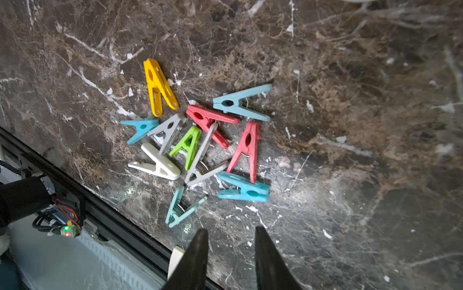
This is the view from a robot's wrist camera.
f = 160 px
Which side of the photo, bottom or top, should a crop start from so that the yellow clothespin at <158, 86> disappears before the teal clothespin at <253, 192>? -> top
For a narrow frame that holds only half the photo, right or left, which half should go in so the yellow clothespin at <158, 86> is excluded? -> right
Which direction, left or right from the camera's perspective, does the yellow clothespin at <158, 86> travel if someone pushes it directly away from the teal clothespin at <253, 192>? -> left
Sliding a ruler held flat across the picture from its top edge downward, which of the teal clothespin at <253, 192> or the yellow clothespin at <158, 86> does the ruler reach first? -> the yellow clothespin
